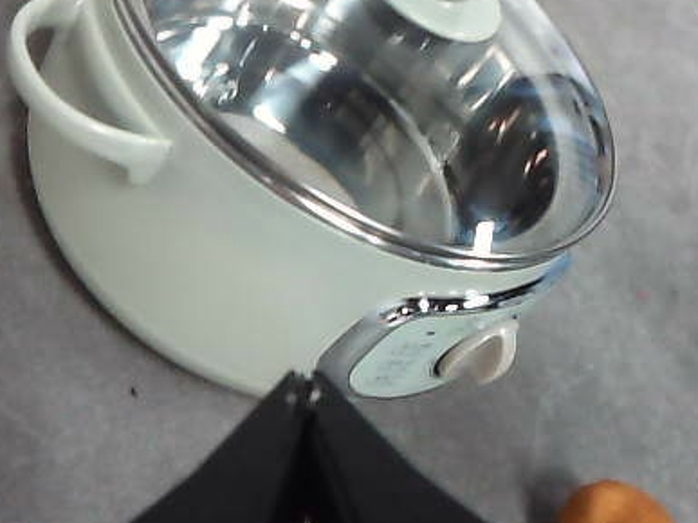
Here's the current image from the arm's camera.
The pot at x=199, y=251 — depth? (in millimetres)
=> About 293 mm
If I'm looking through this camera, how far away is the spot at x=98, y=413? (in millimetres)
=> About 339 mm
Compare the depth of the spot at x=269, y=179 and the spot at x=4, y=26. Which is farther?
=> The spot at x=4, y=26
